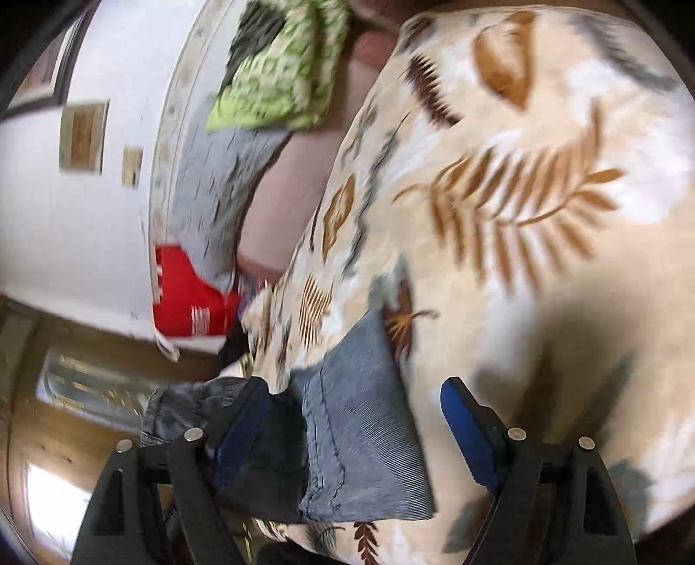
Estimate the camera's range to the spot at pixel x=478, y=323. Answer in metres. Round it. 0.15 metres.
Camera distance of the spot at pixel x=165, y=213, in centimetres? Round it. 83 centimetres.
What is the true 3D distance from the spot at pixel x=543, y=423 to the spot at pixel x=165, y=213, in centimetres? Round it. 120 centimetres.
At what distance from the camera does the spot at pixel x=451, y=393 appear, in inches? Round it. 4 inches.
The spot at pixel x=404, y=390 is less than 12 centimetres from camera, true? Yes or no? No.
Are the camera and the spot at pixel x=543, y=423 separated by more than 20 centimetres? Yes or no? No.
